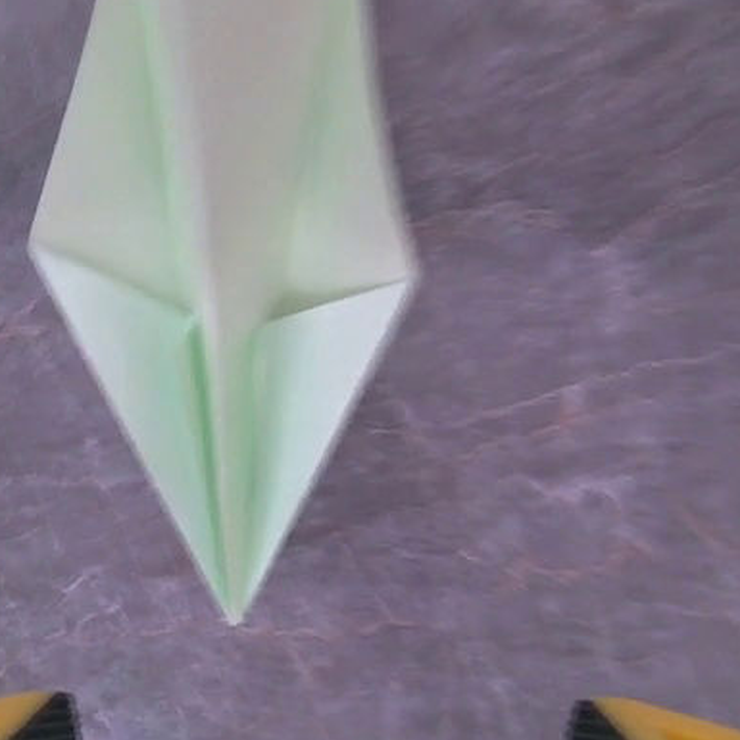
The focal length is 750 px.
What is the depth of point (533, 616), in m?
0.242
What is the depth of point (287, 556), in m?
0.244
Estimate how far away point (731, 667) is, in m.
0.239
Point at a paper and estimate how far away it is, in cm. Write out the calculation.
Pixel: (222, 250)
Opposite edges: (60, 306), (402, 306)
Apparent size = 402 - 60 = 342 px
Actual size ≈ 10.4 cm
Depth = focal length * actual size / apparent size = 750 * 10.4 / 342 = 22.8 cm
